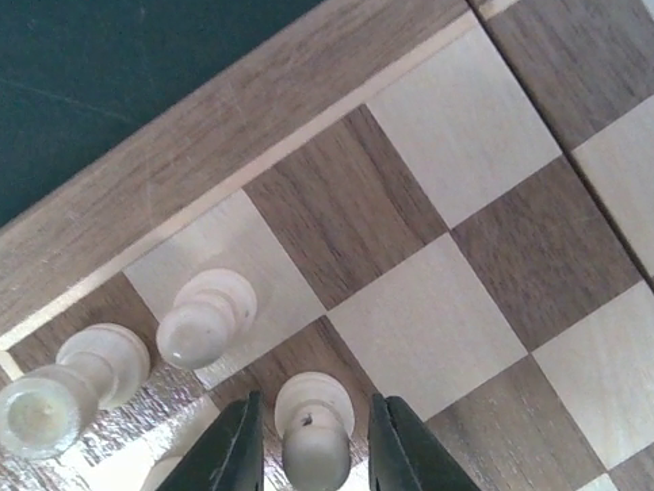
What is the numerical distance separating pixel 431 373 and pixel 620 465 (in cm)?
4.4

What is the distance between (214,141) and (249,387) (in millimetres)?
50

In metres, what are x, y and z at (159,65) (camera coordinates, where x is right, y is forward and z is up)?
(-0.040, 0.124, 0.043)

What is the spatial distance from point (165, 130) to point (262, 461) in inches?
2.60

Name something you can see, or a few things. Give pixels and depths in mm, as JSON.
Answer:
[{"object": "pale pawn", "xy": [314, 436], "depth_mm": 86}, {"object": "board", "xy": [279, 131], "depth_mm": 103}]

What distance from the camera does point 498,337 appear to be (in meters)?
0.108

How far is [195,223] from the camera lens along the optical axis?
0.103m

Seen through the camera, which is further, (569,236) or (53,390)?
(569,236)

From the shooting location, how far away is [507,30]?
103mm

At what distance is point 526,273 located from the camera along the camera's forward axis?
107 millimetres

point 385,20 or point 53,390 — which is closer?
point 53,390

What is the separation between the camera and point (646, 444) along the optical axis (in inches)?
4.40

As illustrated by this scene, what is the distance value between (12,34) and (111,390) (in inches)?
3.54

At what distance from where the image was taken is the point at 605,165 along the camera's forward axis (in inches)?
4.20

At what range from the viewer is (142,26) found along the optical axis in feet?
0.405

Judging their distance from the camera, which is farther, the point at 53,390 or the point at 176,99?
the point at 176,99

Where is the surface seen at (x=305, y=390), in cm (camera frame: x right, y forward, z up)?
(-0.4, 10.3, -2.8)

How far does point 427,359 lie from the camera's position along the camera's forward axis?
4.25 inches
